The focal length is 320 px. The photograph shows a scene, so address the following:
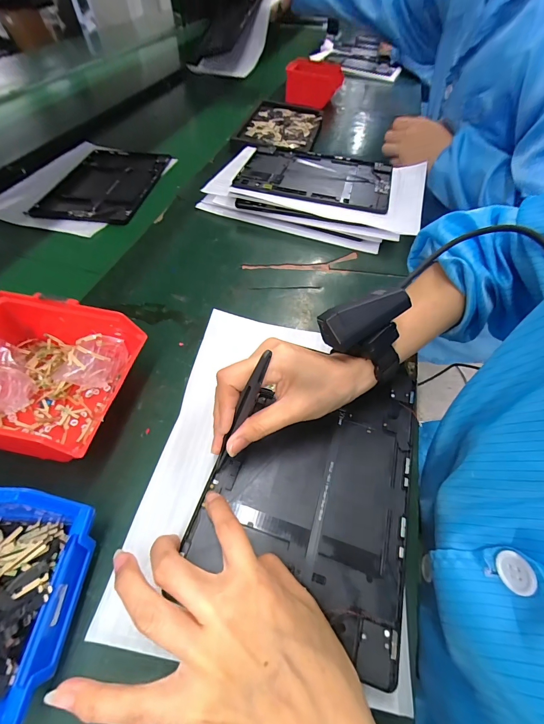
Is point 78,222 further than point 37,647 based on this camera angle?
Yes

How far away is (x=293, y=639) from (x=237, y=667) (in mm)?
30

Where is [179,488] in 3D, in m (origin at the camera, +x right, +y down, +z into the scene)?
(-0.073, 0.100, 0.254)

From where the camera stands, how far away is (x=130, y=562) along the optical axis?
0.631 feet

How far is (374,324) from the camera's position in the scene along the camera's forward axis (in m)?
0.250

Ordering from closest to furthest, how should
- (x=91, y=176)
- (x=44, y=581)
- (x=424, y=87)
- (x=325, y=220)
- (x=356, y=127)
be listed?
(x=44, y=581) < (x=325, y=220) < (x=91, y=176) < (x=356, y=127) < (x=424, y=87)

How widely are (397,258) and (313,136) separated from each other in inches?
15.91

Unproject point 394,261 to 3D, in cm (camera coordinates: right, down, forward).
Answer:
(17.0, -13.9, 44.3)

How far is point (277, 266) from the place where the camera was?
0.430m

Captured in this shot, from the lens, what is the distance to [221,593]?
17.9 cm

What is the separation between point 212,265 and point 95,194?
10.97 inches

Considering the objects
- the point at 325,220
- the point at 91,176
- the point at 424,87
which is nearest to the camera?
the point at 325,220

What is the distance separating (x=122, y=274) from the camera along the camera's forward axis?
0.403 m

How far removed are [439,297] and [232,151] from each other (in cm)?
53.0

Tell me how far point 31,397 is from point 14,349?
0.165ft

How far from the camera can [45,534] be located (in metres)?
0.212

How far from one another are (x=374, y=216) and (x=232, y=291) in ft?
0.775

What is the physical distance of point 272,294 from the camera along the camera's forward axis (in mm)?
396

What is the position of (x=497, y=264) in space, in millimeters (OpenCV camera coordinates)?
(192, -83, 273)

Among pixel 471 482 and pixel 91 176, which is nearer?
pixel 471 482

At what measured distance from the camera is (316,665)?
0.522 ft

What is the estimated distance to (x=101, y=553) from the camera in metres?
0.228

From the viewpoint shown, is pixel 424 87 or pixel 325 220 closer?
pixel 325 220
